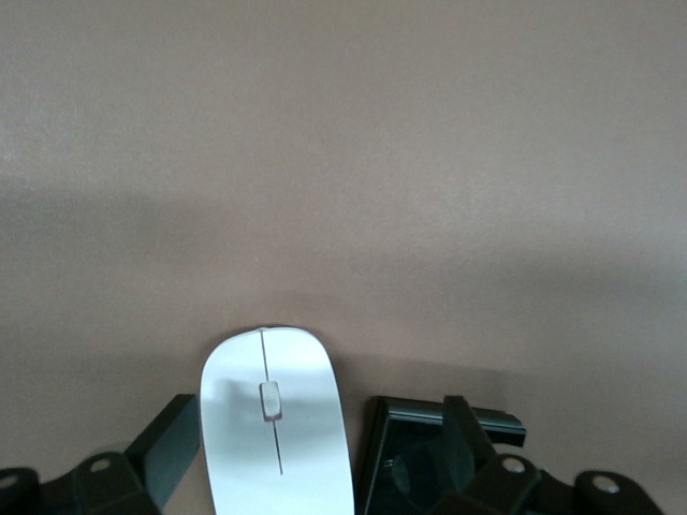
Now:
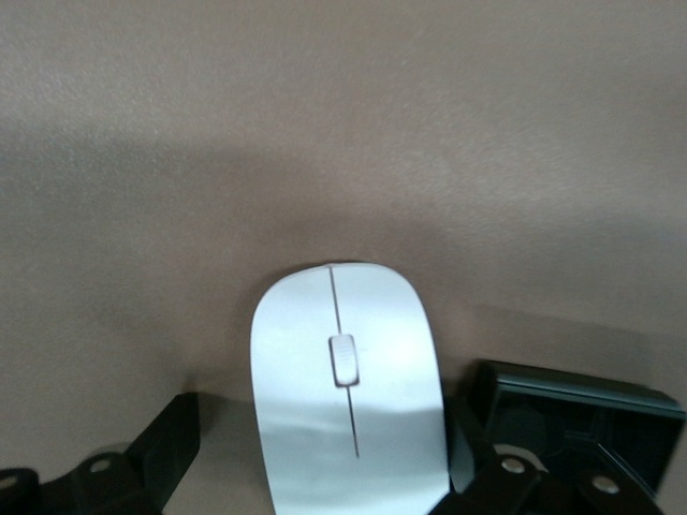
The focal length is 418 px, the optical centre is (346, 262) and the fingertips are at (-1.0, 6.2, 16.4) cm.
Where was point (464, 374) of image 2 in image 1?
[364, 408]
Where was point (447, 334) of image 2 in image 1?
[351, 377]
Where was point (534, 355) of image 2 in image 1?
[417, 391]
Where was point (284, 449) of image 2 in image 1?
[225, 467]
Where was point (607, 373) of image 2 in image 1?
[474, 403]
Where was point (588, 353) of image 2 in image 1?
[459, 388]
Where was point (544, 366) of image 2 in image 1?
[425, 399]
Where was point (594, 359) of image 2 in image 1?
[463, 393]
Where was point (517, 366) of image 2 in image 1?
[404, 400]
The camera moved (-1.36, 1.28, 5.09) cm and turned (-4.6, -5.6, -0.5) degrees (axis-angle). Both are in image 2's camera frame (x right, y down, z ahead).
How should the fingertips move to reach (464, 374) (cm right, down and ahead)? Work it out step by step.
Same point in image 1: (364, 408)
Lens distortion: small
With the camera's turn undone = (364, 408) rotated by (4.6, 5.6, 0.5) degrees = (403, 373)
Parallax in x = 403 - 464 = -61 px
Pixels from centre = 403 - 346 = 57 px
Depth = (focal length * move right - pixels from centre * move ahead) / parallax = (418 * (-1.36) - 57 * 5.09) / (-61) = (-568.48 - 290.13) / (-61) = -858.61 / (-61) = 14.1 cm
Right of the camera = (x - centre x) * depth / focal length = (464 - 346) * 14.1 / 418 = 4.0 cm
Down from the camera = (y - centre y) * depth / focal length = (374 - 262) * 14.1 / 418 = 3.8 cm
Offset = (right, down, depth) - fingertips = (4.0, 3.8, 14.1) - (-1.0, 6.2, 16.4) = (5.0, -2.4, -2.3) cm
If I closed now, would that point be between the fingertips? no
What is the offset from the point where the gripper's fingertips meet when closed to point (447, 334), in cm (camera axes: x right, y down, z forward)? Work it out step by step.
Same point in image 1: (351, 377)
Lens distortion: small
With the camera's turn undone = (351, 377) rotated by (4.6, 5.6, 0.5) degrees = (391, 342)
Parallax in x = 391 - 447 = -56 px
Pixels from centre = 391 - 346 = 45 px
Depth = (focal length * move right - pixels from centre * move ahead) / parallax = (418 * (-1.36) - 45 * 5.09) / (-56) = (-568.48 - 229.05) / (-56) = -797.53 / (-56) = 14.2 cm
Right of the camera = (x - centre x) * depth / focal length = (447 - 346) * 14.2 / 418 = 3.4 cm
Down from the camera = (y - centre y) * depth / focal length = (334 - 262) * 14.2 / 418 = 2.4 cm
Offset = (right, down, depth) - fingertips = (3.4, 2.4, 14.2) - (-1.0, 6.2, 16.4) = (4.4, -3.8, -2.2) cm
If I closed now, would that point be between the fingertips? no
